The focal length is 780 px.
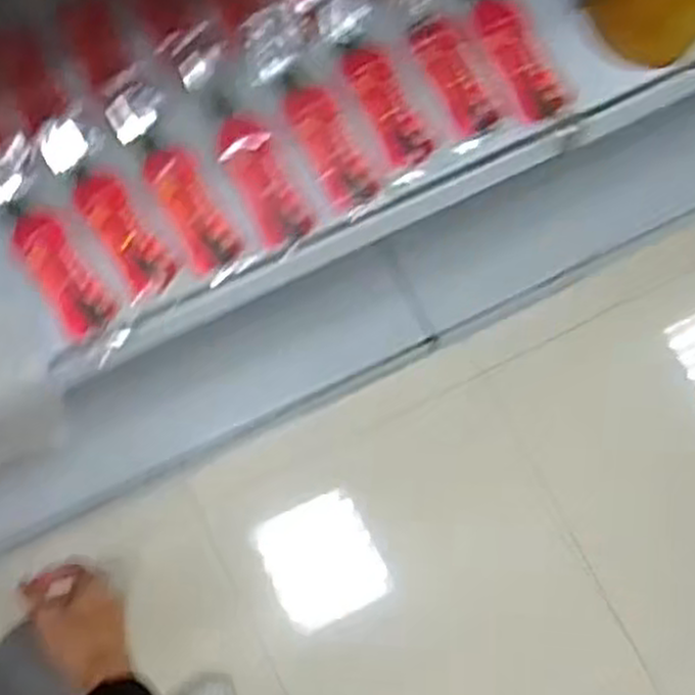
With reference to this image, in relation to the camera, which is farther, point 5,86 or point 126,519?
point 126,519

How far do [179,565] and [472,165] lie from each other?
894 millimetres

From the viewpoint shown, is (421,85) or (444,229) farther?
(444,229)

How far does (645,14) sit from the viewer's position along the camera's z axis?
0.74 m

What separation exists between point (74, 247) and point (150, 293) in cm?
8.0

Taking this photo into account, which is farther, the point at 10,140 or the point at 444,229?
the point at 444,229

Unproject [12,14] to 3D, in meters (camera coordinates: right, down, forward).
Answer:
(-0.326, -0.320, 0.751)

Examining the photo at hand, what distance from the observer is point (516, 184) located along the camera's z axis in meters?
1.42

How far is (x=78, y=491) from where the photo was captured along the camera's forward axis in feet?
4.16

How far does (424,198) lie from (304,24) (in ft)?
0.64

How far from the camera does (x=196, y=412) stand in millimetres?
1332

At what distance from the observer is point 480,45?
2.584ft

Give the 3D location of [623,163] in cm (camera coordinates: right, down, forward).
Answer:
(43.9, -29.3, 140.4)

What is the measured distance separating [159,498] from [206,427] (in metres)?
0.15

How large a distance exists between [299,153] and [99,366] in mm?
268

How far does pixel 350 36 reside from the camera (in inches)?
30.33

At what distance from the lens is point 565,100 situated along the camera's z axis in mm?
798

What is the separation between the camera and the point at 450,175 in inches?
30.37

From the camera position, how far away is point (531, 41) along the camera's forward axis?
803 mm

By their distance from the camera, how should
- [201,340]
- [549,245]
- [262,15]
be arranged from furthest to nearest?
[549,245] > [201,340] > [262,15]

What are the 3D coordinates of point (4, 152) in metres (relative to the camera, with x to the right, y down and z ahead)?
(-0.310, -0.175, 0.684)

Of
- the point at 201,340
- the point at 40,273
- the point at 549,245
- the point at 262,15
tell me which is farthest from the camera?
the point at 549,245

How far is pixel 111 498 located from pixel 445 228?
74.0 centimetres
